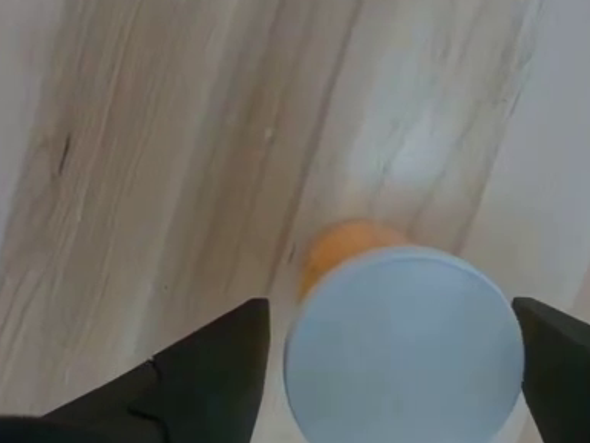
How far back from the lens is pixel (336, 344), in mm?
roughly 88 mm
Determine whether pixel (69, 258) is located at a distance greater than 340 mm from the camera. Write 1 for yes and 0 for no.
0
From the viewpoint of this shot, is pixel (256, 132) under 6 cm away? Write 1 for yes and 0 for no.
0
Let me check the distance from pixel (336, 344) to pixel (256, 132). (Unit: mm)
roughly 78 mm
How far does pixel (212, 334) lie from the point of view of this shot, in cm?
roughly 8.5 cm
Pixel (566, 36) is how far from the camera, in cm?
roughly 14.4 cm
